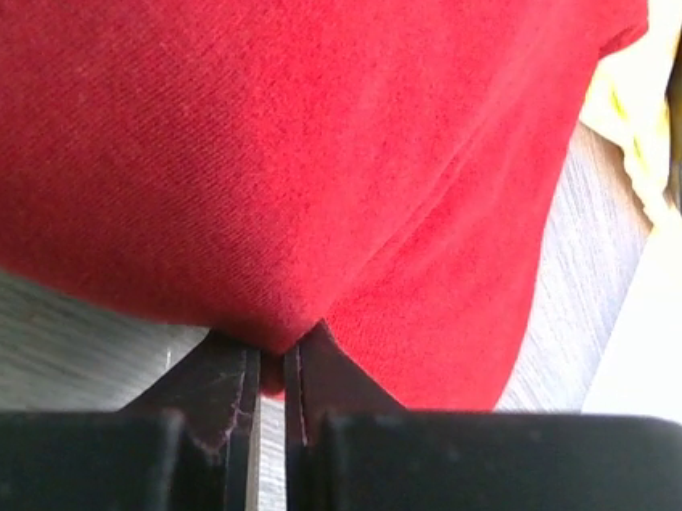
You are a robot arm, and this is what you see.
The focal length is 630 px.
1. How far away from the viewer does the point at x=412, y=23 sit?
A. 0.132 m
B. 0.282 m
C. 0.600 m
A
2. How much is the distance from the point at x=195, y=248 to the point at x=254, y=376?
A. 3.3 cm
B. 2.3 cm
B
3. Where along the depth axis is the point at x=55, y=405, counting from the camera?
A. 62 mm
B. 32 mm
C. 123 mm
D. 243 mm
C
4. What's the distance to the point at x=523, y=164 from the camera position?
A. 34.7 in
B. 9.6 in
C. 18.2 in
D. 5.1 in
B
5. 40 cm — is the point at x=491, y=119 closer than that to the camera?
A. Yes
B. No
A
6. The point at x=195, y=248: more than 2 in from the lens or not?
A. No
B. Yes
B
